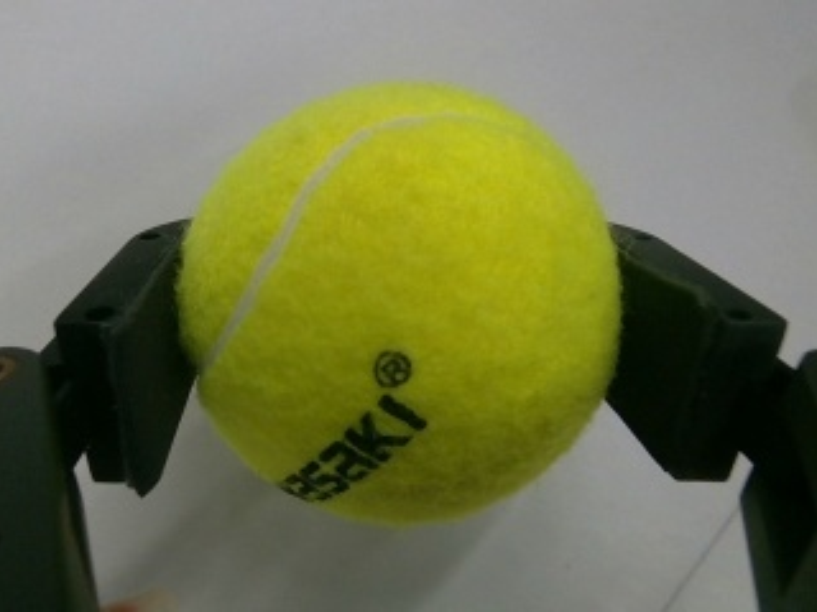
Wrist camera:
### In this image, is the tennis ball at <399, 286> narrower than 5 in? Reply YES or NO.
YES.

